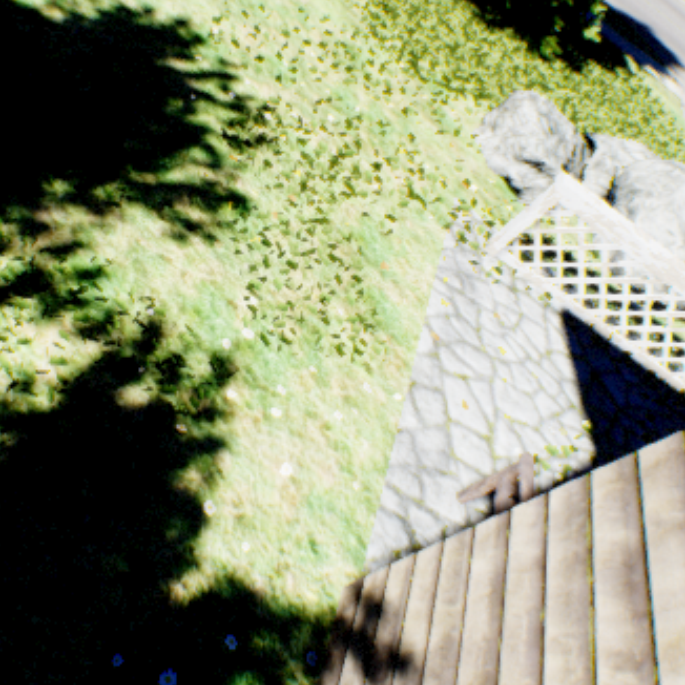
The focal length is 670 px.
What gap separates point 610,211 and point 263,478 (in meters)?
4.77

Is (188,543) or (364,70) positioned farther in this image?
(364,70)

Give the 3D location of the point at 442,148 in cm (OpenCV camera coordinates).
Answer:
(119, -243, 836)

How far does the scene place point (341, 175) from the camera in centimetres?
677

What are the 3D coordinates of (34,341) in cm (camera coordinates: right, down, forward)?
(-188, -1, 389)

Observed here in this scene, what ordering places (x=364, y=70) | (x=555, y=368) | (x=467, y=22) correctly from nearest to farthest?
(x=555, y=368), (x=364, y=70), (x=467, y=22)

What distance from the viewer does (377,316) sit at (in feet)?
19.1

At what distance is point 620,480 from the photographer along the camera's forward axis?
9.63 feet

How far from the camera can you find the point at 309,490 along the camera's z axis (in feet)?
15.0

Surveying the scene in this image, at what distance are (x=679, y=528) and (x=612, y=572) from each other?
0.30m

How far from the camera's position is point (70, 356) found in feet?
13.1

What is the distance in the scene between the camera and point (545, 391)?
6.75m

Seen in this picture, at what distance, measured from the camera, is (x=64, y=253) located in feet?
14.2

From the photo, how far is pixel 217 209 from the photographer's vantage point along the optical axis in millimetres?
5443

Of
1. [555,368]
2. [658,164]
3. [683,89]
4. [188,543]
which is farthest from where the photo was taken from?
[683,89]

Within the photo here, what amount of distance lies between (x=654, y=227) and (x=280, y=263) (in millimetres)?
5129

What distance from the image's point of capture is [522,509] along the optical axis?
334 cm

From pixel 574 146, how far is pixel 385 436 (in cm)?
595

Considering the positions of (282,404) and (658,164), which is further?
(658,164)

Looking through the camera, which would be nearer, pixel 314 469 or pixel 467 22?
pixel 314 469

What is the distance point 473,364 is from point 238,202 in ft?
8.44

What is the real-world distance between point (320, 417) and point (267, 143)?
9.45 ft

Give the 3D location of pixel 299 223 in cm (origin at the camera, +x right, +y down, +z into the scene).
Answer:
(-41, -108, 597)
